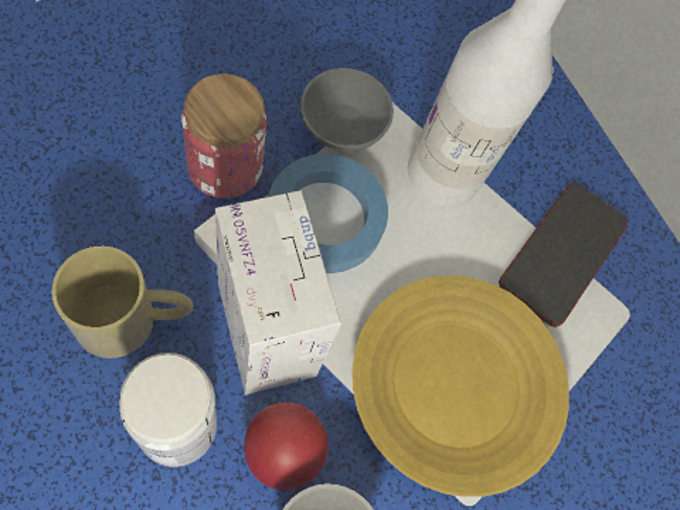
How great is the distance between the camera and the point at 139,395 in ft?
1.69

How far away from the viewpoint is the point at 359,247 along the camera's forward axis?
694mm

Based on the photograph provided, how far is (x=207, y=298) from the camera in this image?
68.2 centimetres

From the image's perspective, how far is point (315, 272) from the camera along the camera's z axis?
1.728 ft

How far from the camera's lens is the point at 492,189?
2.504ft

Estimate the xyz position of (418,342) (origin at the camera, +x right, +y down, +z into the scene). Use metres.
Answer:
(0.071, 0.078, 0.689)

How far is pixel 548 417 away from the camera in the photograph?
2.188 feet

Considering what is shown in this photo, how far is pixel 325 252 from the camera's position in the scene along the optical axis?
2.255 feet

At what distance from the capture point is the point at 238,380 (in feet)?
2.16

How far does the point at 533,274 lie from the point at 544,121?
181mm

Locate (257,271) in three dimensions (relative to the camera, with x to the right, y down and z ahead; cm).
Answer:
(-5.7, 1.1, 52.1)

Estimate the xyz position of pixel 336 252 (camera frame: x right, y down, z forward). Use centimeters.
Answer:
(-0.3, -0.2, 68.9)

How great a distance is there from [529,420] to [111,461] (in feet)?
1.17

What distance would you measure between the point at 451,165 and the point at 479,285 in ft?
0.37

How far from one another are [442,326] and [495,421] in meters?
0.09

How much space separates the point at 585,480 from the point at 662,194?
1.12 meters

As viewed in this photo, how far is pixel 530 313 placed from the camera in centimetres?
69.4

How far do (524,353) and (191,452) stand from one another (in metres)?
0.31
